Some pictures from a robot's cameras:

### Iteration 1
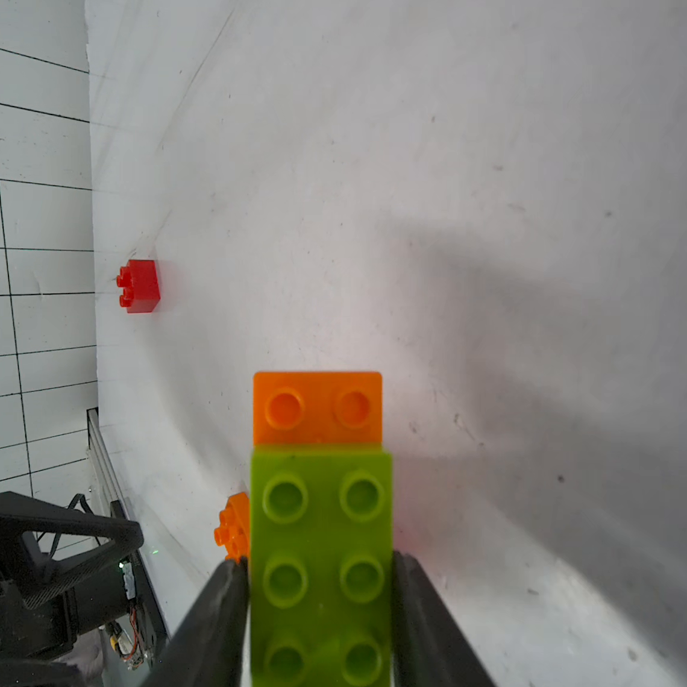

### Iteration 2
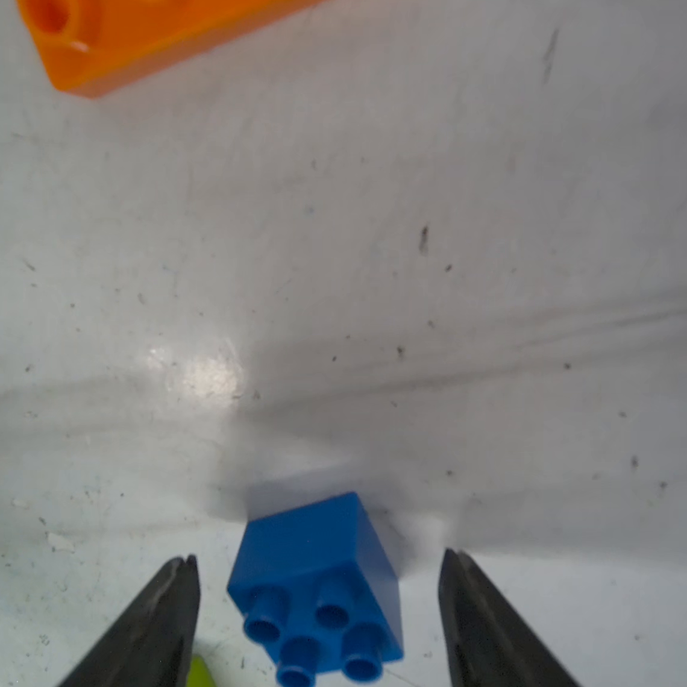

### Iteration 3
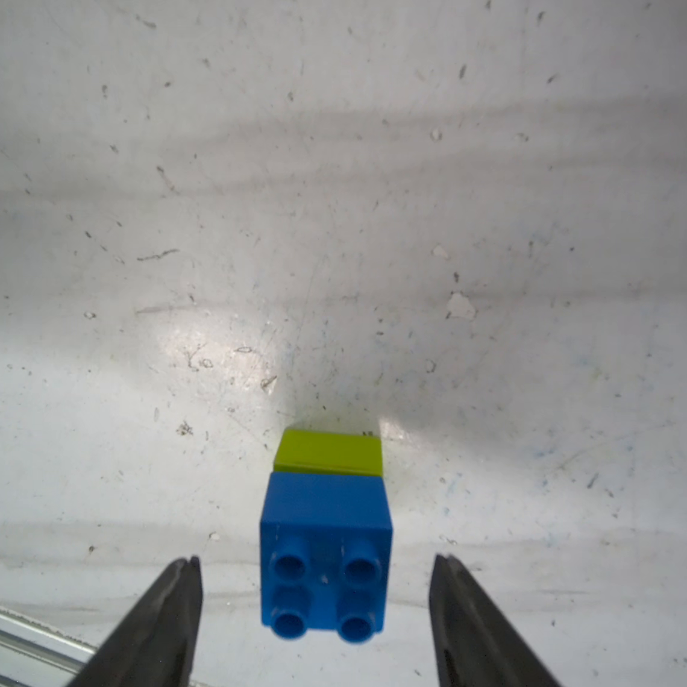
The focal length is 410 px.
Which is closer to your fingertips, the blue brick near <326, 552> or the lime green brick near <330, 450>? Looks like the blue brick.
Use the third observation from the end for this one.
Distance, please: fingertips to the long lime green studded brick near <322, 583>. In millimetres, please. The fingertips are 10 millimetres from the long lime green studded brick near <322, 583>.
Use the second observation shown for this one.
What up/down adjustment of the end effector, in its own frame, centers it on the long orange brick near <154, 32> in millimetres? 100 millimetres up.
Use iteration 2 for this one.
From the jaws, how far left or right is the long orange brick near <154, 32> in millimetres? 25 millimetres left, approximately.
